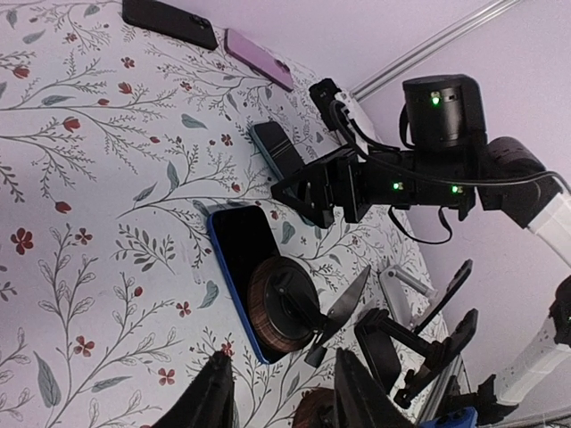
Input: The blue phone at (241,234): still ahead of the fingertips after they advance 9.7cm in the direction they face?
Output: yes
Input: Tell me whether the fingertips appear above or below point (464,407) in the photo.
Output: above
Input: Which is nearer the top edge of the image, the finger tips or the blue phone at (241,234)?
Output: the blue phone at (241,234)
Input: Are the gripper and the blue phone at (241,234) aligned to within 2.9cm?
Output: no
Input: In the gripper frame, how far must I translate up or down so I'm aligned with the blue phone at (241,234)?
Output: down by 5.3cm
